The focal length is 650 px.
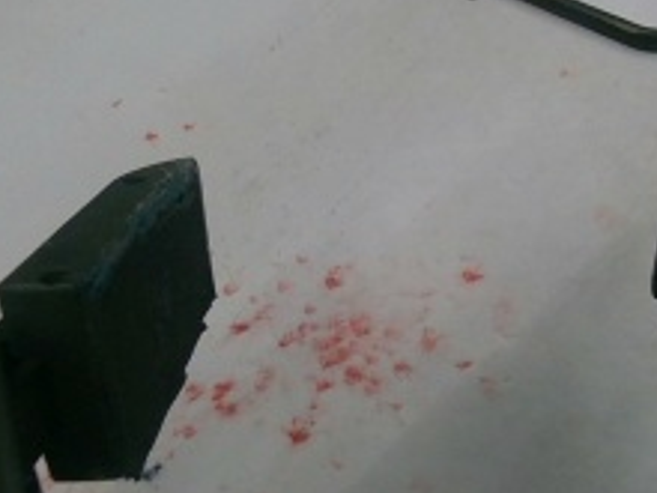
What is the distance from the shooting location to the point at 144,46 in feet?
0.752

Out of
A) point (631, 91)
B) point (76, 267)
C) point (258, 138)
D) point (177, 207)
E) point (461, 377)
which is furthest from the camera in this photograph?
point (258, 138)

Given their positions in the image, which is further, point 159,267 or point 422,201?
point 422,201

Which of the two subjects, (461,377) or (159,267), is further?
(461,377)

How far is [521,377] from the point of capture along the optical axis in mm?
129

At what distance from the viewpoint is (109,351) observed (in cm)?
7.9

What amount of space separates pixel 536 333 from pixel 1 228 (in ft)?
0.510

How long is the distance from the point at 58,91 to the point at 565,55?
0.546 ft

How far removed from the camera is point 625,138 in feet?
0.493

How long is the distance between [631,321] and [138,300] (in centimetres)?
9.6

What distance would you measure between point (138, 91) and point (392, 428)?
0.466 ft

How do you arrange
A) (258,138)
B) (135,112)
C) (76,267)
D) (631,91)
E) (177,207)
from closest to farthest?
1. (76,267)
2. (177,207)
3. (631,91)
4. (258,138)
5. (135,112)

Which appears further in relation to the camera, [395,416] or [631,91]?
[631,91]

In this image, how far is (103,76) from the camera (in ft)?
0.744

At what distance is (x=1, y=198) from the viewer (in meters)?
0.207

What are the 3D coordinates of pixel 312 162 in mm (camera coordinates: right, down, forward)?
(-4, -23, 177)

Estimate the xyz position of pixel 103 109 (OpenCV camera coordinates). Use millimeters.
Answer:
(-72, -44, 217)

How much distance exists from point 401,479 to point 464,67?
113mm

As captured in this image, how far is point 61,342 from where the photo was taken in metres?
0.076

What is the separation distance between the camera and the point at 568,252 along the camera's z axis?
140 mm

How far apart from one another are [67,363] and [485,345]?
8.6 centimetres

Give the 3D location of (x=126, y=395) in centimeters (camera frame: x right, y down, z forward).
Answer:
(-2.4, 1.8, 8.3)

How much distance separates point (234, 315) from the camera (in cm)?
15.9
